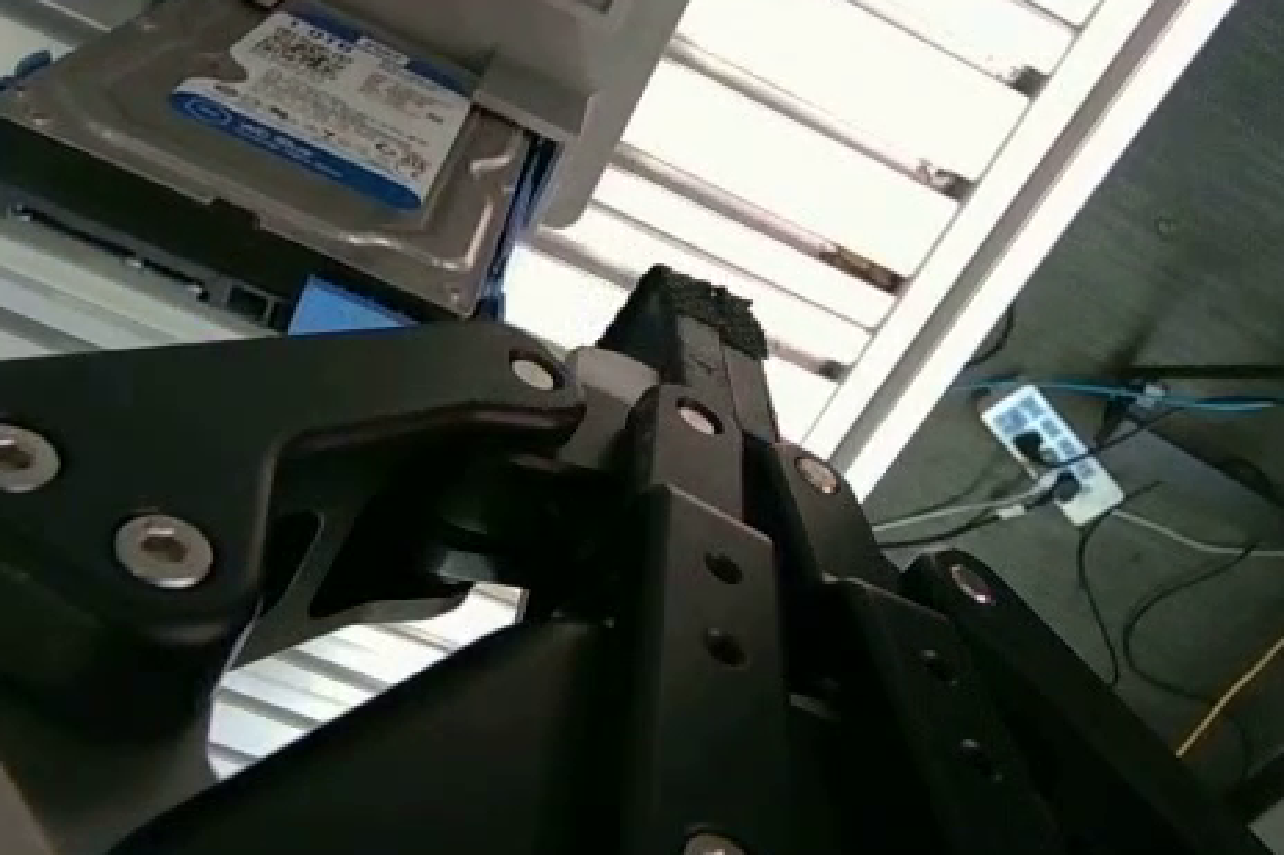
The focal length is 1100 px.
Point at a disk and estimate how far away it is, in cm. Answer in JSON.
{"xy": [330, 117], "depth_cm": 26.7}
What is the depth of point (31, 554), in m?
0.067
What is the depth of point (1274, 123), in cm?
117.5
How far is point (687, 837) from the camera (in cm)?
6.5
